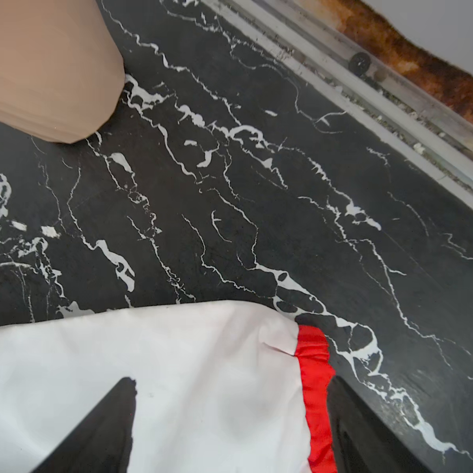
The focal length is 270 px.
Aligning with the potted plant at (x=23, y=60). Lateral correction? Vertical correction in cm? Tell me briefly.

I'd say 13 centimeters to the left and 11 centimeters up.

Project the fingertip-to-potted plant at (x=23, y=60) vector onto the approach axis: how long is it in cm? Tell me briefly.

About 12 centimeters along the axis.

